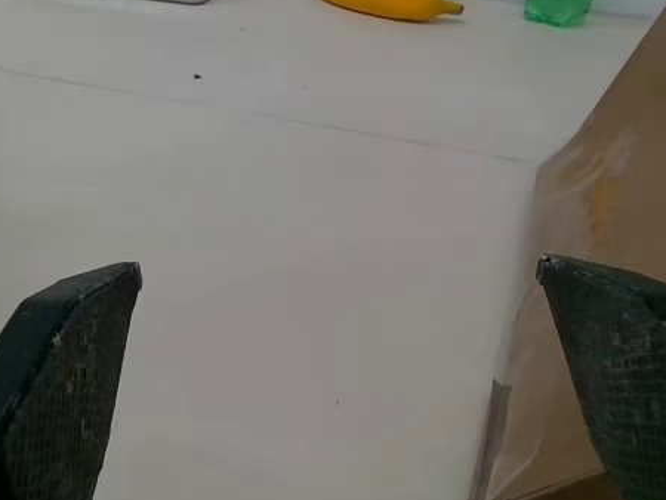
Which is further into the scene, the spot at pixel (15, 383) or the spot at pixel (125, 96)? Answer: the spot at pixel (125, 96)
Which is further into the scene, the spot at pixel (274, 105) or the spot at pixel (650, 453)? Answer: the spot at pixel (274, 105)
Which is further into the scene, the spot at pixel (345, 117) or the spot at pixel (665, 446)? Answer: the spot at pixel (345, 117)
Tell me how far into the scene the spot at pixel (138, 107) sits, measured from the camera. (Unit: centimetres) Answer: about 33.8 centimeters
